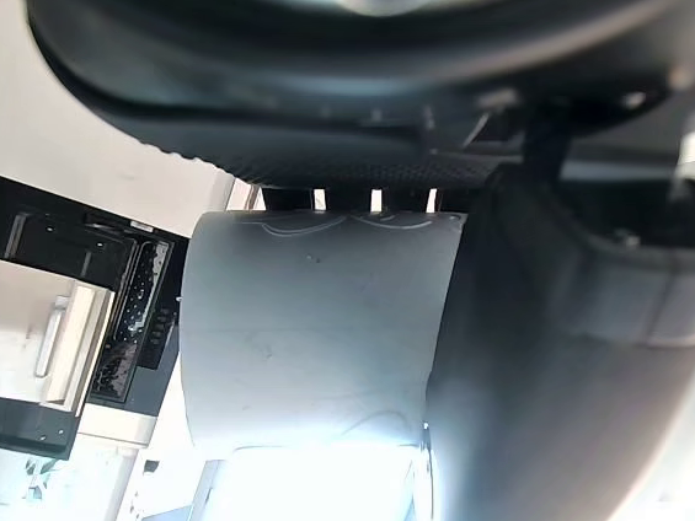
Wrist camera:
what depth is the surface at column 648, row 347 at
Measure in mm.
40
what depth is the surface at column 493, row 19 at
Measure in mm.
40
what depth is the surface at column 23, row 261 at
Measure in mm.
847
